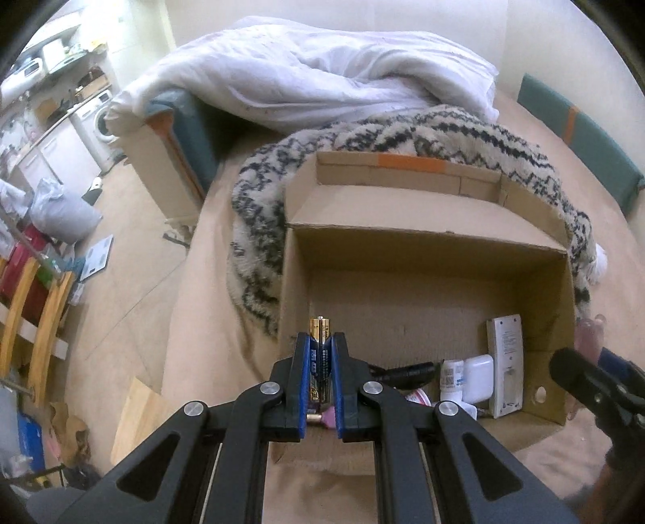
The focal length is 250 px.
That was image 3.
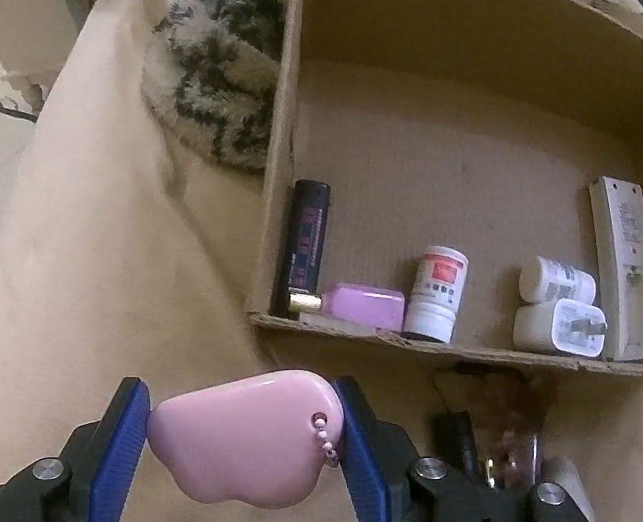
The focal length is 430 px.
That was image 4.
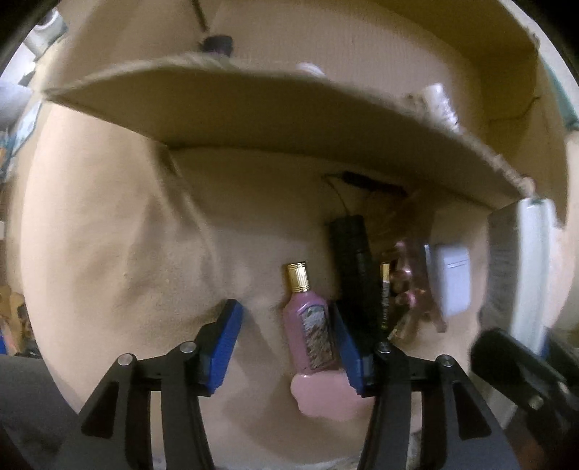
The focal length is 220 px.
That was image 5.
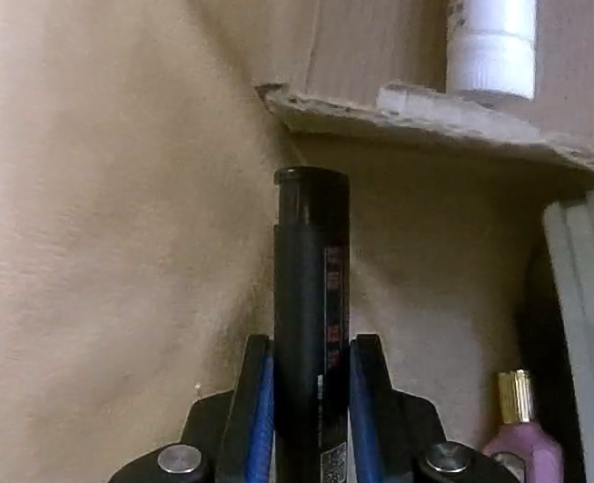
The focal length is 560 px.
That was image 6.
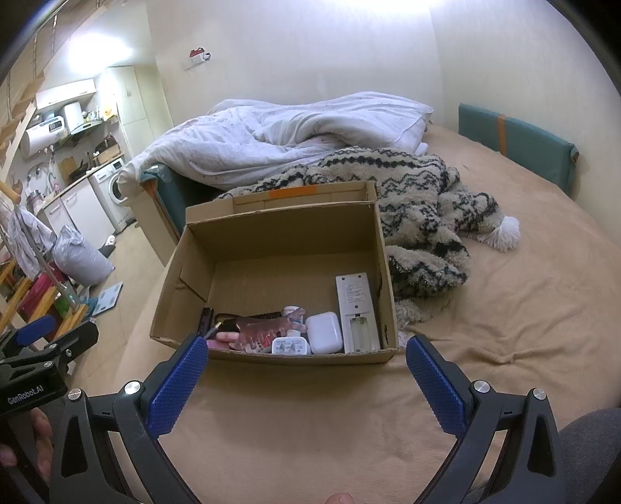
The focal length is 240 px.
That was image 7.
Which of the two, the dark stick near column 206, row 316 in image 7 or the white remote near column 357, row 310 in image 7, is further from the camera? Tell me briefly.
That's the dark stick.

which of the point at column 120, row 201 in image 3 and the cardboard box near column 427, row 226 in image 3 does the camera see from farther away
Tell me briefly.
The farther one is the point at column 120, row 201 in image 3.

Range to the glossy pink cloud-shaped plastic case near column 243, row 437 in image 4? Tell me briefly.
9.9 centimeters or so.

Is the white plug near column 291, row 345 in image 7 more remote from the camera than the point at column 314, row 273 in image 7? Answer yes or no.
no

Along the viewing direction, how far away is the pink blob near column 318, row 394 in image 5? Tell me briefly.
Estimated at 10.8 centimeters.

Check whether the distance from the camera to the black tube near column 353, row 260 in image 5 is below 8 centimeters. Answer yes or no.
no

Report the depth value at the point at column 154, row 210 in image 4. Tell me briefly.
Looks like 23.5 centimeters.

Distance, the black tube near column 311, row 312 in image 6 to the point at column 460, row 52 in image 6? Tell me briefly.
Somewhere around 8.8 centimeters.

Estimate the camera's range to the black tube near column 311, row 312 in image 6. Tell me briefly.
Close to 10.9 centimeters.

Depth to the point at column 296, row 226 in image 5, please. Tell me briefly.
Around 11.8 centimeters.

